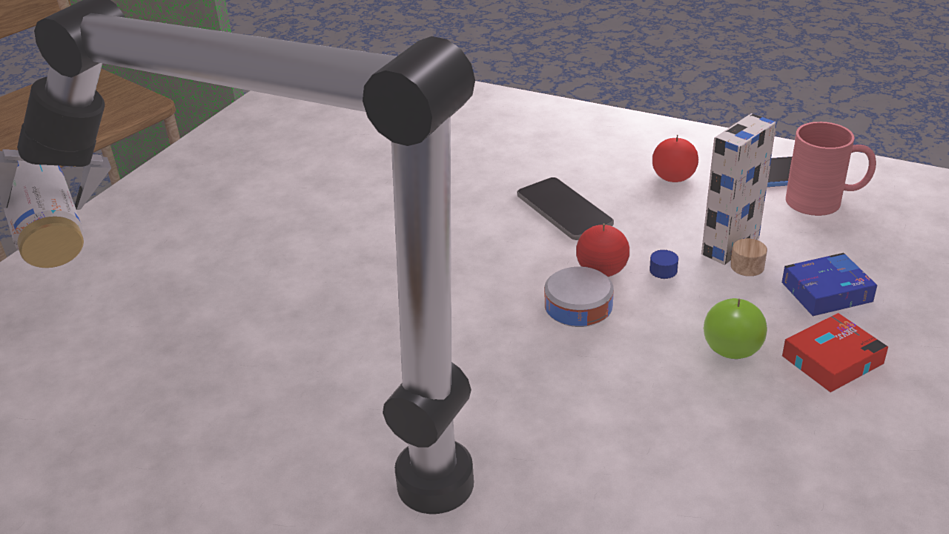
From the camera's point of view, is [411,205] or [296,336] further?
[296,336]

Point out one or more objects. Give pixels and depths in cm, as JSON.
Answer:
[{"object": "box", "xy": [737, 185], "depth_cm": 124.6}]

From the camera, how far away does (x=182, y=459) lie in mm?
1077

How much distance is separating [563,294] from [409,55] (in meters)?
0.543

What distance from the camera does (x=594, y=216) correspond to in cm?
140.6

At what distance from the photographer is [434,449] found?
96.6 cm

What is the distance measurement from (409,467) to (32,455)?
1.390 feet

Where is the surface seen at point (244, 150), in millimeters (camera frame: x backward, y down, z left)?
(-1619, -188, 370)

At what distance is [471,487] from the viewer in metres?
1.012

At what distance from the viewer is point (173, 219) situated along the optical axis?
4.797 ft

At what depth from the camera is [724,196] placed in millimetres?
1261

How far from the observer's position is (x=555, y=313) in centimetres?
122.4

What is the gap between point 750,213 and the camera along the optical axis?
130.7cm

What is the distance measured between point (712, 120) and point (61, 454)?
2.595 metres

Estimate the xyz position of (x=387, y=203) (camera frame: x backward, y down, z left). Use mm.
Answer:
(-1471, -93, 127)

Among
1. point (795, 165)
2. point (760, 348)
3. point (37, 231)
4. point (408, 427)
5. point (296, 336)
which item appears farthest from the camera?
point (795, 165)

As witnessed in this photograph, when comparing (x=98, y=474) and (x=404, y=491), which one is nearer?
(x=404, y=491)

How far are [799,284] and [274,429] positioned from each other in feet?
2.139
